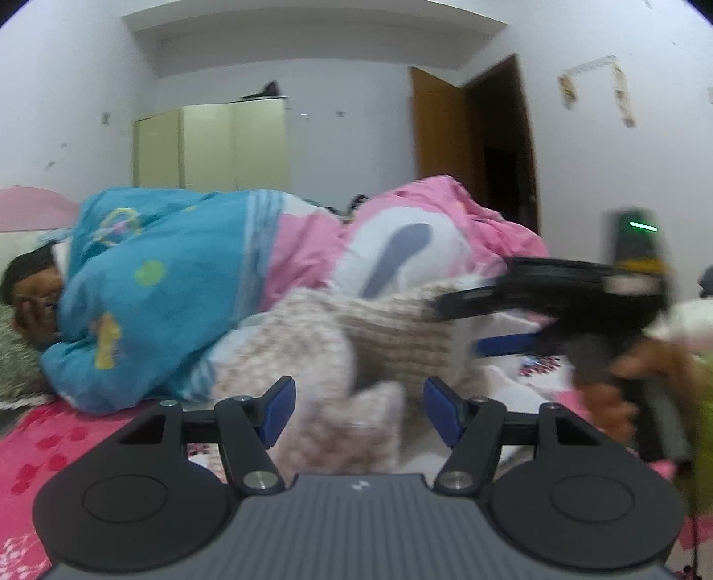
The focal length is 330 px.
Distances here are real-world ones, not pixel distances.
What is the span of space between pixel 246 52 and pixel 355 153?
129.7 cm

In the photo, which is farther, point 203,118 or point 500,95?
point 500,95

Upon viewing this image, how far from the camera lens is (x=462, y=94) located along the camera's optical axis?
2536mm

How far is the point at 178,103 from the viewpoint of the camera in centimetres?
199.6

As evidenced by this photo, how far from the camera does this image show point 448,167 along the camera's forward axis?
102.91 inches

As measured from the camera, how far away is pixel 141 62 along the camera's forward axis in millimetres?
1602

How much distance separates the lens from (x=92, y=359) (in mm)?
444

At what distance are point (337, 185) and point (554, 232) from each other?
1668 millimetres

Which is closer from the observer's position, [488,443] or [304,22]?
[488,443]

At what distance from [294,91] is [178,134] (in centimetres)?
100.0

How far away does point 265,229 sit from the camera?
0.626 meters

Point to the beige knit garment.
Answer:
(392, 339)

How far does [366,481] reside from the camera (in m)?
0.062

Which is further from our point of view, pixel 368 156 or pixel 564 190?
pixel 368 156

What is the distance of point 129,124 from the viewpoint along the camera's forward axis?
1.615m

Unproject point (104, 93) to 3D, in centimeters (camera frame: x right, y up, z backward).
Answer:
(-138.4, 122.1, -121.2)

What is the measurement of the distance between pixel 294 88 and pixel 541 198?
6.818 feet

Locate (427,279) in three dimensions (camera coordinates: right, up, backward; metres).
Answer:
(0.131, 0.054, -0.562)
